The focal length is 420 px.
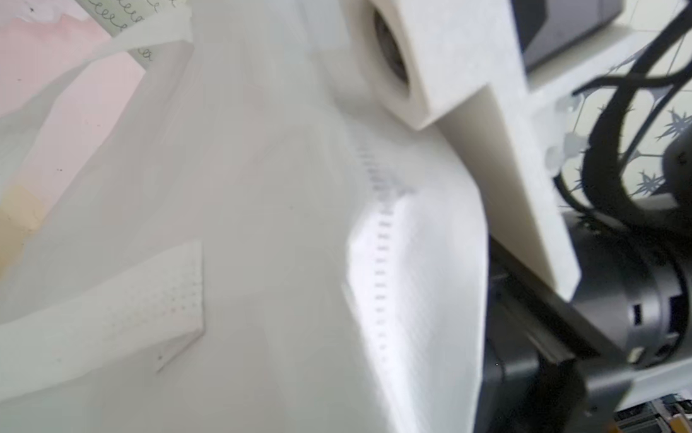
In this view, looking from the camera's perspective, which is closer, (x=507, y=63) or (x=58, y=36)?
(x=507, y=63)

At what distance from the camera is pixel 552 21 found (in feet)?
0.299

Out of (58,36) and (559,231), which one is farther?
(58,36)

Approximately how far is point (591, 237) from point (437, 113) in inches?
3.54

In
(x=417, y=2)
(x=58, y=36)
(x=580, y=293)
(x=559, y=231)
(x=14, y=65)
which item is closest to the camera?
(x=417, y=2)

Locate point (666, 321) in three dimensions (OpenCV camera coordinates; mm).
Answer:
(96, 31, 147)

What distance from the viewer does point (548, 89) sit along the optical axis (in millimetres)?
95

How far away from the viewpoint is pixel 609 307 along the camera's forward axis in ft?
0.459

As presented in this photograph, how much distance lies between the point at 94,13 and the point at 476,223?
0.637 m

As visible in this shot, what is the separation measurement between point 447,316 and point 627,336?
0.263 feet

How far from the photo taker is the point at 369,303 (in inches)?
3.40

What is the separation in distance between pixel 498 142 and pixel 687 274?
3.68 inches

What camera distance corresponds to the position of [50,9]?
0.438 meters

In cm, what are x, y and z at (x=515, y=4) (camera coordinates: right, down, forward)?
(3.0, -3.5, 8.6)

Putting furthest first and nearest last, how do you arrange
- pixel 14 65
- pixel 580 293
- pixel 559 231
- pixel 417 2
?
1. pixel 14 65
2. pixel 580 293
3. pixel 559 231
4. pixel 417 2

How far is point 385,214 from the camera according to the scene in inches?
3.62

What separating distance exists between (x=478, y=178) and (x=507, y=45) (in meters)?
0.033

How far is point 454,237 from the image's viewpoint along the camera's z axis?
97mm

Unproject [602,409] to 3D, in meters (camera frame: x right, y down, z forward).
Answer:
(0.057, 0.042, 0.105)

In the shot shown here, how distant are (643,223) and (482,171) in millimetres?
79

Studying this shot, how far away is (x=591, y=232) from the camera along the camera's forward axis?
6.13 inches

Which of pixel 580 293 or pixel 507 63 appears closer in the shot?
pixel 507 63

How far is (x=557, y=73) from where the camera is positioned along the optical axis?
9.5 centimetres
